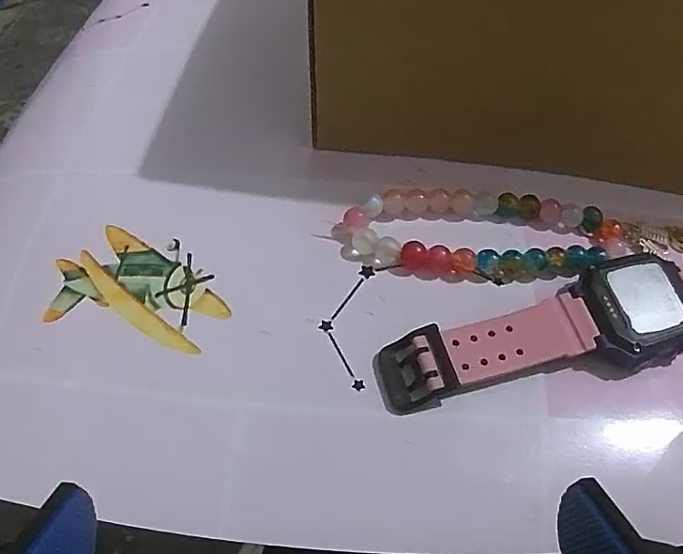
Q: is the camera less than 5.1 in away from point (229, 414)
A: no
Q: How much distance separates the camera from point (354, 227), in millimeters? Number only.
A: 215
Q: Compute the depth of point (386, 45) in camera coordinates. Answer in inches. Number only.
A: 7.8
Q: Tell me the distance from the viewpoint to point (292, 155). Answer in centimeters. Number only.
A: 24.4
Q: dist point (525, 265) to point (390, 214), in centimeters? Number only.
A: 5.7
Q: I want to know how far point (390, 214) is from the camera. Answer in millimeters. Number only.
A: 227
